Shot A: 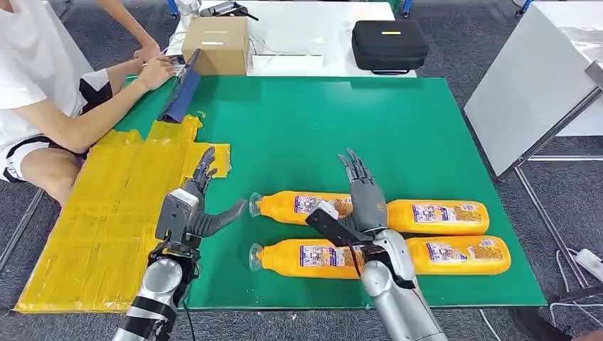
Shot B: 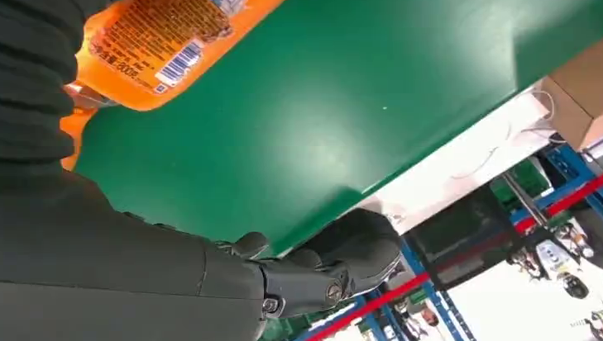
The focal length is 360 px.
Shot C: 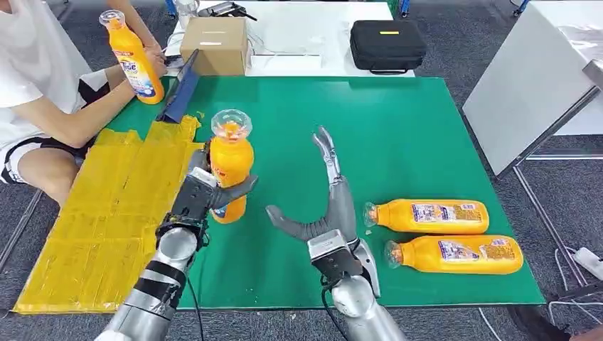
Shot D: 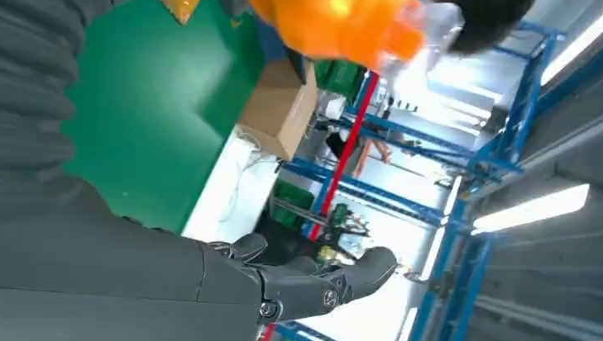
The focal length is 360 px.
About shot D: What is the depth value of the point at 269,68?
0.907 meters
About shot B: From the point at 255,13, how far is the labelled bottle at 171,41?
0.050 meters
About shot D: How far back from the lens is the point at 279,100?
0.879 meters
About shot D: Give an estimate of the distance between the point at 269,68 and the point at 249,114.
0.129 meters
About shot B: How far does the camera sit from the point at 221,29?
0.201 meters
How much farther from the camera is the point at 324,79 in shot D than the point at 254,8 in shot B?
2.550 meters
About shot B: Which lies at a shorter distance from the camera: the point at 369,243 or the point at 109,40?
the point at 109,40
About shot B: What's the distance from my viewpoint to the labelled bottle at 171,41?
0.192 meters
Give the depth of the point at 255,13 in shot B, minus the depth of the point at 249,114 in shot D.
-0.685 meters
